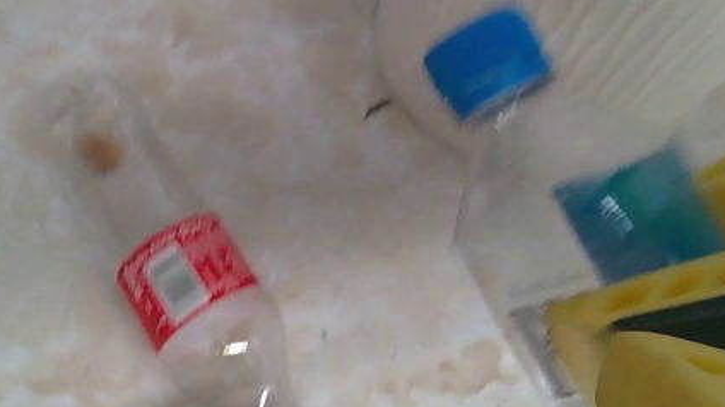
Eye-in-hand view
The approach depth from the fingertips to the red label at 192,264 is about 7 in.
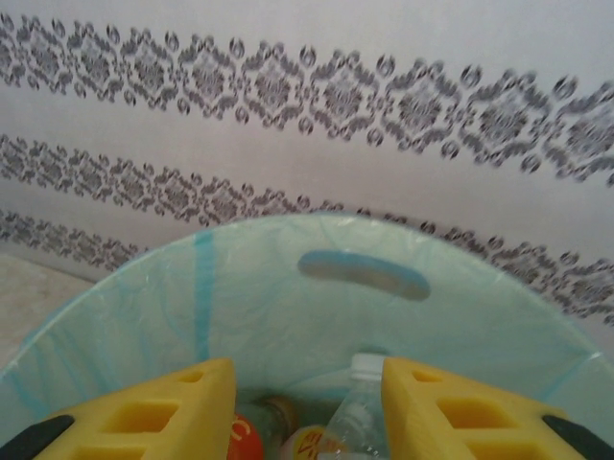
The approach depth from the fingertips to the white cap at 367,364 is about 6 in.
